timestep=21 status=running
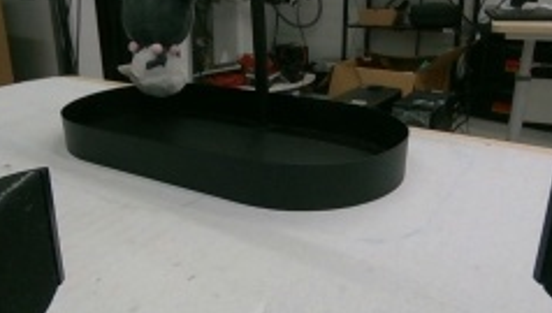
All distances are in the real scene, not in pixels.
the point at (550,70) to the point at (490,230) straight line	247 cm
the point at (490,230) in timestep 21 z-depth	28 cm
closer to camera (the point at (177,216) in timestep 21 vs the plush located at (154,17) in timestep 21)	The point at (177,216) in timestep 21
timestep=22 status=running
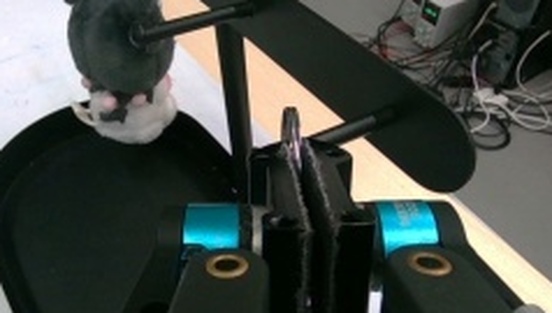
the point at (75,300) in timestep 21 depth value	22 cm
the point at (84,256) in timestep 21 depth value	26 cm
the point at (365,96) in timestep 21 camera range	184 cm
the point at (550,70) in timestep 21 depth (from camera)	242 cm
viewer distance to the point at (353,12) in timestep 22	181 cm
